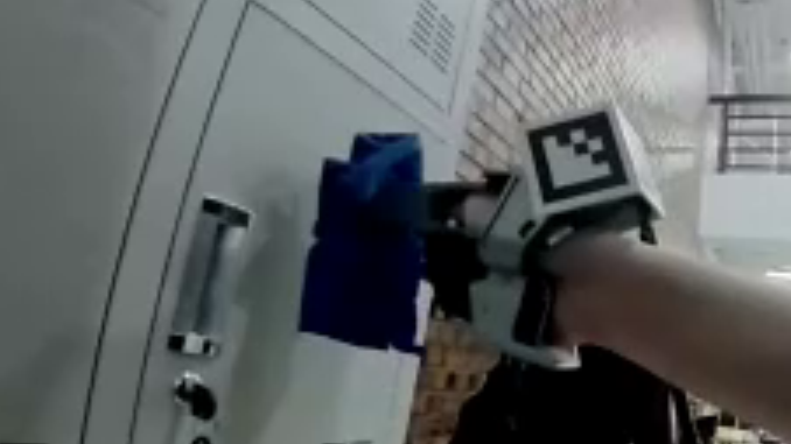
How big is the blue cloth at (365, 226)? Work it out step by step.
Real size ≈ 15.6 cm
Opposite edges: (359, 345), (370, 132)
Apparent size = √((370 − 359)² + (345 − 132)²) = 213 px
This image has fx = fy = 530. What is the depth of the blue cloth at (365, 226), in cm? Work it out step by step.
Depth = focal length × real size ÷ apparent size = 530 × 15.6 ÷ 213 = 38.8 cm
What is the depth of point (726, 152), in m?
4.981
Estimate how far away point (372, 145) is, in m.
0.378
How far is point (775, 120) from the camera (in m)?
4.787
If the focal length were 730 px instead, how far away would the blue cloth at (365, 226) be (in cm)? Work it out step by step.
Depth = focal length × real size ÷ apparent size = 730 × 15.6 ÷ 213 = 53.5 cm
